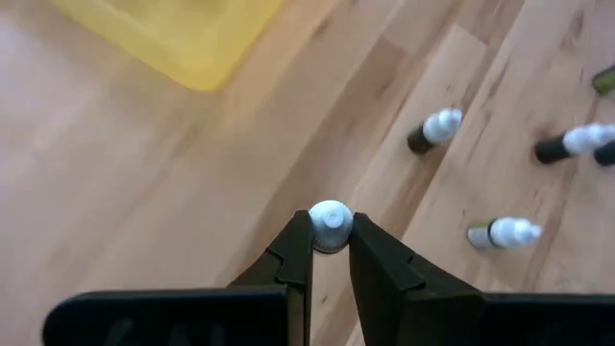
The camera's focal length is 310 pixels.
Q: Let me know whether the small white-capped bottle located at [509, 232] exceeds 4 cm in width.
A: No.
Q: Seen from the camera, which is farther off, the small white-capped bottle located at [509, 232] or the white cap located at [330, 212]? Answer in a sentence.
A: Of the small white-capped bottle located at [509, 232] and the white cap located at [330, 212], the camera is farther from the small white-capped bottle.
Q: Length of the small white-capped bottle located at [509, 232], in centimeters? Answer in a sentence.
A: Measured along its longest side, the small white-capped bottle located at [509, 232] is about 4.6 cm.
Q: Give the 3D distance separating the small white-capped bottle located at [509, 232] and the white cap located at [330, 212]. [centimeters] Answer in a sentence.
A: Taking depth into account, the small white-capped bottle located at [509, 232] and the white cap located at [330, 212] are 13.4 cm apart.
